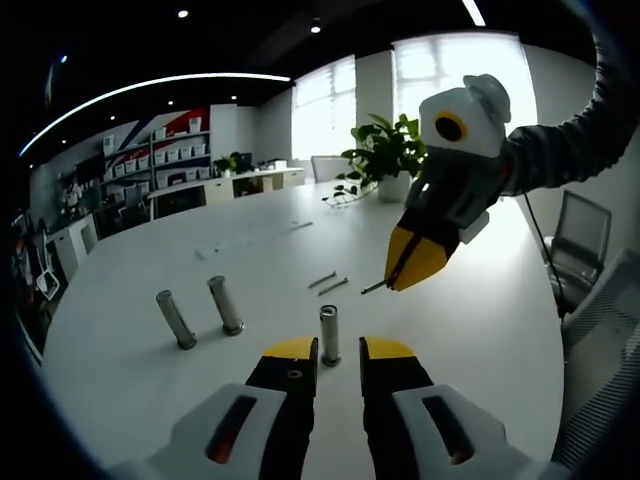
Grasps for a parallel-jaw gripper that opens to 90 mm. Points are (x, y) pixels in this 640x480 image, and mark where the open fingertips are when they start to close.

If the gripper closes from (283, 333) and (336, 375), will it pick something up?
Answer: No

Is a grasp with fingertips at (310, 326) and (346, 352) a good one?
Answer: Yes

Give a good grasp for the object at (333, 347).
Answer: [[308, 338], [350, 337]]

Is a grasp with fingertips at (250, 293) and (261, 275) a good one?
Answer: No

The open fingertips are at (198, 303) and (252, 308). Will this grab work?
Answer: Yes

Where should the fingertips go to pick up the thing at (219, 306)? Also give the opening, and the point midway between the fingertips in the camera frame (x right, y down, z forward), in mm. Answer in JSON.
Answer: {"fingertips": [[206, 311], [242, 299]], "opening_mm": 43, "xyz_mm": [-113, 64, 193]}

